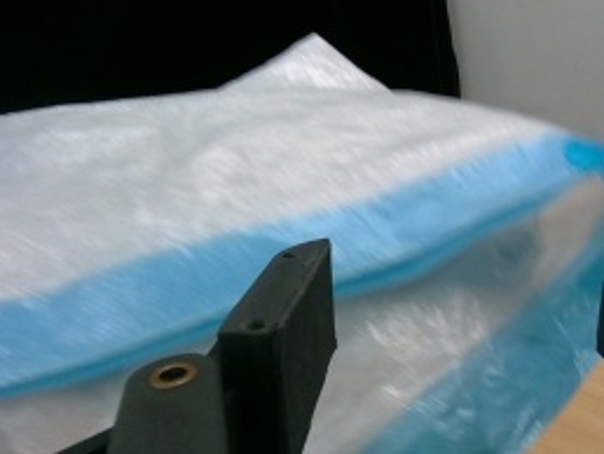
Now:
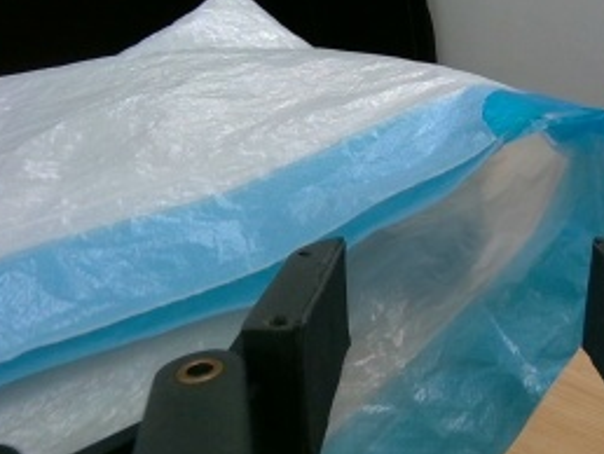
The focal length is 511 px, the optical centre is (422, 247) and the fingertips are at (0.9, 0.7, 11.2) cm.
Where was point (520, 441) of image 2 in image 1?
[549, 446]
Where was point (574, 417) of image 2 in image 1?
[601, 427]
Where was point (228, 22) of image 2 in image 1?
[315, 65]
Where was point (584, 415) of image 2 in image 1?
out of view
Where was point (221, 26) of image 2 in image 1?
[310, 68]
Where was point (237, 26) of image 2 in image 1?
[323, 69]
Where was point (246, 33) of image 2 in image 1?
[332, 76]
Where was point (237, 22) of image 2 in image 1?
[323, 65]
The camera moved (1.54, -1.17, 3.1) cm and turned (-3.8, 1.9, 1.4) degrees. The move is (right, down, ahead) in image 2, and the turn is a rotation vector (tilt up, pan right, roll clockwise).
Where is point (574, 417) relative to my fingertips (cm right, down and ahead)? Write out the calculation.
Same point in image 1: (601, 427)
Lens distortion: small
Without the rotation = (601, 427) rotated by (3.8, -1.9, -1.4) degrees = (583, 384)
Disparity in y = 384 - 417 = -33 px
Pixels from centre = 384 - 247 = 137 px
Depth = (focal length · move down - pixels from centre · move ahead) / disparity = (511 · (-1.17) - 137 · 3.1) / (-33) = (-597.87 - 424.7) / (-33) = -1022.57 / (-33) = 31.0 cm
Right of the camera ≈ 9.3 cm
Down from the camera ≈ 10.4 cm
Offset = (right, down, depth) - fingertips = (9.3, 10.4, 31.0) - (0.9, 0.7, 11.2) = (8.4, 9.7, 19.8) cm
Between the fingers? no
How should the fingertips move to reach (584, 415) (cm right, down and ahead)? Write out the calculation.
Same point in image 1: out of view, so can't triangulate
Depth ≈ 31.7 cm
Right of the camera = (x - centre x) · depth / focal length = (584 - 422) · 31.7 / 511 = 10.0 cm
Down from the camera = (y - centre y) · depth / focal length = (415 - 247) · 31.7 / 511 = 10.4 cm
Offset = (right, down, depth) - fingertips = (10.0, 10.4, 31.7) - (0.9, 0.7, 11.2) = (9.1, 9.7, 20.5) cm
Between the fingers? no
